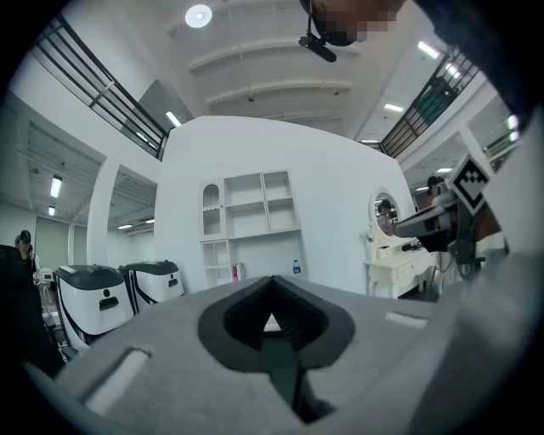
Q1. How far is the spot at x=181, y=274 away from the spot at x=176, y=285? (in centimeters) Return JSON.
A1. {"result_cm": 25.6}

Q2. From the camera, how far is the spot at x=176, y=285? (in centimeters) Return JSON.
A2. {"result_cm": 112.3}

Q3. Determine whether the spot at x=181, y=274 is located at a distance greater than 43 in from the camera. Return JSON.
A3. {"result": true}

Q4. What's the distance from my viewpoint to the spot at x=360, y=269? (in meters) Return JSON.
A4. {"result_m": 1.263}

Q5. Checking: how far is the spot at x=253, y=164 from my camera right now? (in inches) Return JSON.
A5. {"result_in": 62.3}

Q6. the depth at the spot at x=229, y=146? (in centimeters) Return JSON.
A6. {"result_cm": 167.6}

